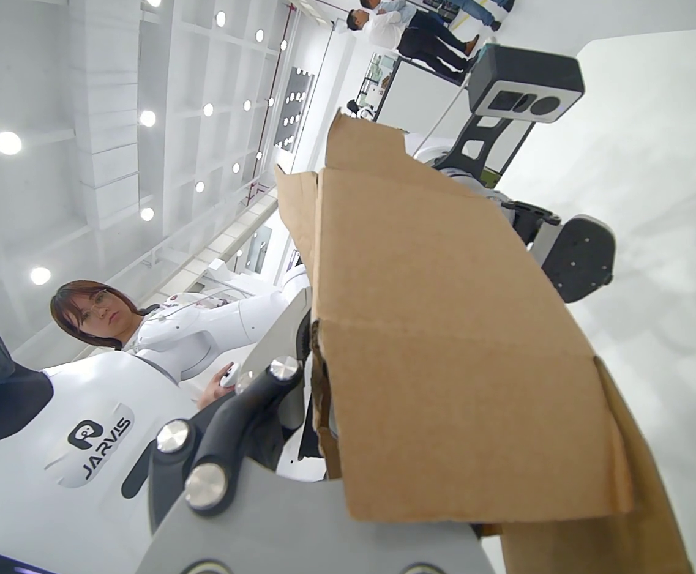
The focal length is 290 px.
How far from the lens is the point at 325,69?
5379 millimetres

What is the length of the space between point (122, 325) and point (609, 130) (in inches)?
42.07

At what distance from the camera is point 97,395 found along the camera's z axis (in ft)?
1.13

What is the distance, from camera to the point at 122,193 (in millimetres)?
3911

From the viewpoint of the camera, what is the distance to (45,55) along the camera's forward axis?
240.9 cm

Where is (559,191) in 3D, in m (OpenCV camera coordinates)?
(0.285, -0.130, 0.390)

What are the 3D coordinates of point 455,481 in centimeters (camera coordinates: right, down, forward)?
(2.1, 3.7, 5.6)

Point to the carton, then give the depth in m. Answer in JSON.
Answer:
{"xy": [436, 342], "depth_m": 0.067}

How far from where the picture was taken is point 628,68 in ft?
1.06

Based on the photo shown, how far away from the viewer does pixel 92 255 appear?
12.663 ft

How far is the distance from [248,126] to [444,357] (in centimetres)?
706.2

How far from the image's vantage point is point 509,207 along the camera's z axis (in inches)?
8.70

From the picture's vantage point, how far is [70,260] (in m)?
3.60

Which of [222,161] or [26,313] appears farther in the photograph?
[222,161]

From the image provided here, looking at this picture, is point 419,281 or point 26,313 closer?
point 419,281

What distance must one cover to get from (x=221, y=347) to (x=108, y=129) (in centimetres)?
452.7

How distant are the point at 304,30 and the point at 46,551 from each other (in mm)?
7386

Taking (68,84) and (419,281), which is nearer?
(419,281)
